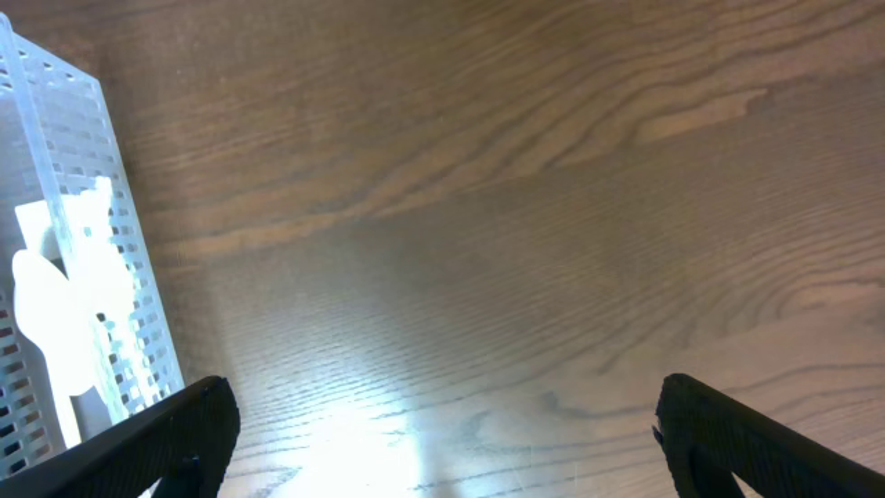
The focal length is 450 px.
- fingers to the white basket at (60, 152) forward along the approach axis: 20.6 cm
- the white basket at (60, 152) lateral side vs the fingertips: left
